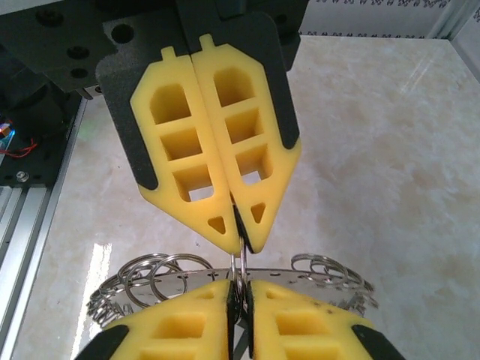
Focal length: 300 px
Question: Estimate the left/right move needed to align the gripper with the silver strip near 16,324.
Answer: 22.6 centimetres to the left, approximately.

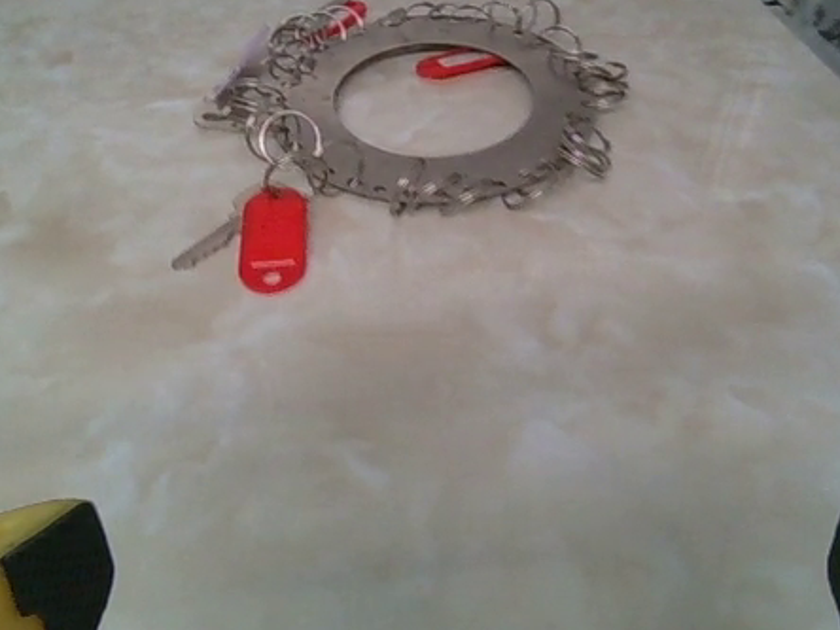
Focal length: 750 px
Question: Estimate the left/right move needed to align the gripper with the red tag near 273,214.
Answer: 6.8 centimetres to the left, approximately.

